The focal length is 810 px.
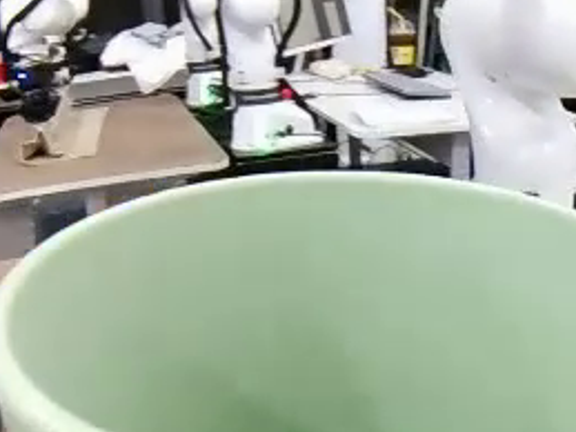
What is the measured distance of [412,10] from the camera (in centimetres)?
388.5

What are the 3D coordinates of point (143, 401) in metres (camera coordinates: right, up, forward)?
(-0.023, -0.029, 0.124)

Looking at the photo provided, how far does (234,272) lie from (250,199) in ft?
0.041

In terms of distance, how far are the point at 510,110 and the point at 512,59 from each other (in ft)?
0.212

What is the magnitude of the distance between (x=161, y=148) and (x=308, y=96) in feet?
1.721

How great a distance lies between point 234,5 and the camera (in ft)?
5.879

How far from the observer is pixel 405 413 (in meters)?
0.138

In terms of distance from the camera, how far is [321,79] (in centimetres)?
249.8

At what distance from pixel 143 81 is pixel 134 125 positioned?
57.86 inches

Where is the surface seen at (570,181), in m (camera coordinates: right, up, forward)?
(0.269, 0.038, 0.742)

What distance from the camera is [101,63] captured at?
387.4 centimetres

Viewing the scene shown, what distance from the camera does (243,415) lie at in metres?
0.137

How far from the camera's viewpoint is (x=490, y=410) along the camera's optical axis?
12.9cm

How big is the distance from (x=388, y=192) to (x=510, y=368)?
3.5cm

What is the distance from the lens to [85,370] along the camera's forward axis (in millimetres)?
112

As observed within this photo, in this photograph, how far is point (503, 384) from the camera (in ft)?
0.416

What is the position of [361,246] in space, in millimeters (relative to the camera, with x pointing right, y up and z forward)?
(12, -5, 133)

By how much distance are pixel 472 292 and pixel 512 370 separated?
0.014 m
